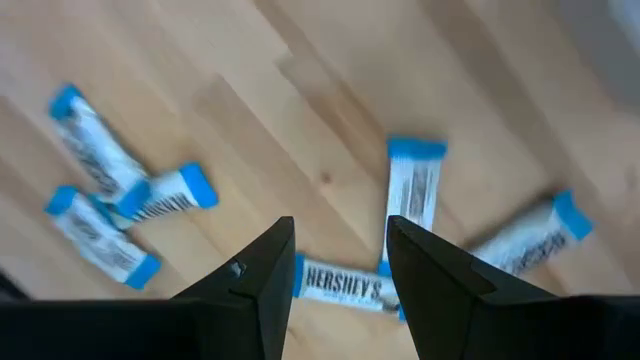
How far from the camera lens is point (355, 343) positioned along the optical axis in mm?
244

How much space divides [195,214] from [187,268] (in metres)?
0.048

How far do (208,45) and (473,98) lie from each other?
0.511 ft

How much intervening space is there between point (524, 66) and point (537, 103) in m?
0.021

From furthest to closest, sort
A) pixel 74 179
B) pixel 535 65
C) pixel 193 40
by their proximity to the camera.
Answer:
pixel 74 179, pixel 193 40, pixel 535 65

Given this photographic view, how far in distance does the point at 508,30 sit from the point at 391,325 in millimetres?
199

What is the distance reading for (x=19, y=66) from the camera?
0.713ft

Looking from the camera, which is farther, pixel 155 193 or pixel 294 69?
pixel 155 193

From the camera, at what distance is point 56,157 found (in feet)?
0.772

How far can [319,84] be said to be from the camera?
190mm

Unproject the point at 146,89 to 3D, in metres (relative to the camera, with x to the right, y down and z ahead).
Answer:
(-0.111, -0.057, 0.208)

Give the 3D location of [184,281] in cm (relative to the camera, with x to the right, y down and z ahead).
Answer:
(-10.5, 8.0, 25.2)

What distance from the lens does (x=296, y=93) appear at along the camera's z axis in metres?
0.194

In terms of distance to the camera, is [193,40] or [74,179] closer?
[193,40]

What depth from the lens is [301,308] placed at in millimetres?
242

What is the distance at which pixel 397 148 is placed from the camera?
0.187 m

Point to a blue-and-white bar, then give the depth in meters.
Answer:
(340, 282), 0.219 meters

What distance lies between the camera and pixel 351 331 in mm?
241
